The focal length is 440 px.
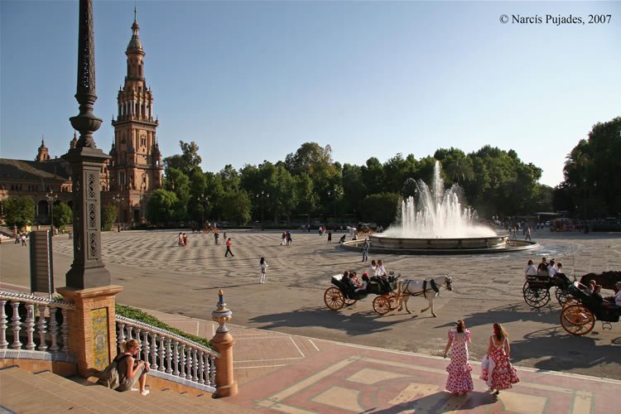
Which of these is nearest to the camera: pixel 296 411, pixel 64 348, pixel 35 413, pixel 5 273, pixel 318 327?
pixel 35 413

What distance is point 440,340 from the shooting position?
36.6 feet

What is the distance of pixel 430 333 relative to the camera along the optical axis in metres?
11.8

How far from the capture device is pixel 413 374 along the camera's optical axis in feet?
29.2

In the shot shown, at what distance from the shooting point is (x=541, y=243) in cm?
3875

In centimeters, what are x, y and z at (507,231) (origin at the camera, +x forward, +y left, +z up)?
(5619, -2540, -314)

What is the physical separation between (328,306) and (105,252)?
29.0m

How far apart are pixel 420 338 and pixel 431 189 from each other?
206 feet

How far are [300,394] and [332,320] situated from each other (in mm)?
5360

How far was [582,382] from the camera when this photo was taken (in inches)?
329

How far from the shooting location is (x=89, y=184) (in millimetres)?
6609

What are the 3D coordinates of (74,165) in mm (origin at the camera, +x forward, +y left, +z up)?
(6566, 3541, 629)

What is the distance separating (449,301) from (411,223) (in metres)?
29.3

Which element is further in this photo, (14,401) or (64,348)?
(64,348)

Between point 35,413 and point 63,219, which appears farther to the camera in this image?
point 63,219

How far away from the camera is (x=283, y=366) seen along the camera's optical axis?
9570 millimetres

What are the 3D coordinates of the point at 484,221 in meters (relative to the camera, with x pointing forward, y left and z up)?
(75.81, -30.25, -2.51)

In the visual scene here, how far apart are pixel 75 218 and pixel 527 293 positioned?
45.0 ft

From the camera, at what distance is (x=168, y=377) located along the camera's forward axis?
7441 millimetres

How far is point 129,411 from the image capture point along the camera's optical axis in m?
5.07

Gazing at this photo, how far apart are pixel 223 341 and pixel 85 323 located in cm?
270

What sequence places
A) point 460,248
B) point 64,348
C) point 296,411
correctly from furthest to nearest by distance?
point 460,248 > point 296,411 > point 64,348

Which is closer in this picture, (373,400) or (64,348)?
(64,348)
